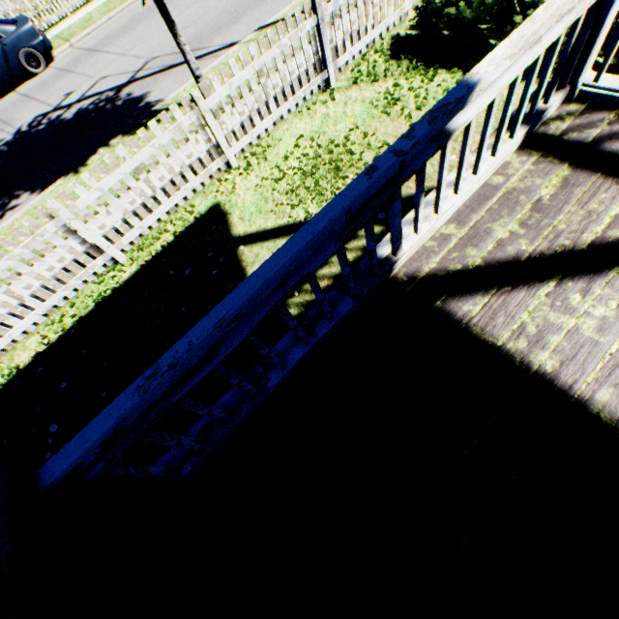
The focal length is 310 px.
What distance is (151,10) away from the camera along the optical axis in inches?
442

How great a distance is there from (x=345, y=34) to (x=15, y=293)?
271 inches

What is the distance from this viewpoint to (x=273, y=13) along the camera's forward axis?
828 centimetres

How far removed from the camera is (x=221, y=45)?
820cm

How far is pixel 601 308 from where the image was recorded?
2.10 metres

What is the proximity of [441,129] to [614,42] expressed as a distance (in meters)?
2.17

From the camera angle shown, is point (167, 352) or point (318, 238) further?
point (318, 238)

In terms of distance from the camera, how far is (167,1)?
11188 mm

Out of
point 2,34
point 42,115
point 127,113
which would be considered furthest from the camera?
point 2,34

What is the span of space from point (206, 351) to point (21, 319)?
542 centimetres

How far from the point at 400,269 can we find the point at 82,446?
7.83 feet

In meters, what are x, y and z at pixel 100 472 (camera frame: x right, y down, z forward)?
(-1.07, 0.83, 1.58)

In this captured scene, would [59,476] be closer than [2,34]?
Yes

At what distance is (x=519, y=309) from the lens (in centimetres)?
223

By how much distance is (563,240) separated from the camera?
7.80 ft

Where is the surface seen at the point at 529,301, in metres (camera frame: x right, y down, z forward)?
(1.59, -0.06, 2.24)

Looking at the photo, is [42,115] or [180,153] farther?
[42,115]

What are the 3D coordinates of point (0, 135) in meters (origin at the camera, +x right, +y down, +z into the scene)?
(-9.40, -5.28, 9.41)

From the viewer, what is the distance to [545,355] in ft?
6.74

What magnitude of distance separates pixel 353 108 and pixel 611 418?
18.4ft

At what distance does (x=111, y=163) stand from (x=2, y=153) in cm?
774

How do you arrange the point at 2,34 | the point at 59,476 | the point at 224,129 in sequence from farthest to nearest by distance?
1. the point at 2,34
2. the point at 224,129
3. the point at 59,476

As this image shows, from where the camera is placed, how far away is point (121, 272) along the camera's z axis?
5.08 meters
